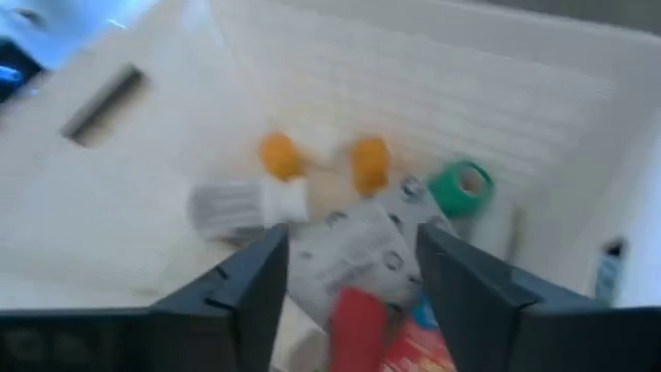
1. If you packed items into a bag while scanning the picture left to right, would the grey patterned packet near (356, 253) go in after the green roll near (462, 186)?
No.
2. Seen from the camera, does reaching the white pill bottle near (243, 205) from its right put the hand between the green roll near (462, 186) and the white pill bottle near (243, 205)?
Yes.
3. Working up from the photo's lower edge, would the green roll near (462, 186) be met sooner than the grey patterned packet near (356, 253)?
No.
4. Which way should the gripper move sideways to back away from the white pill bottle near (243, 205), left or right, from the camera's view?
Right.
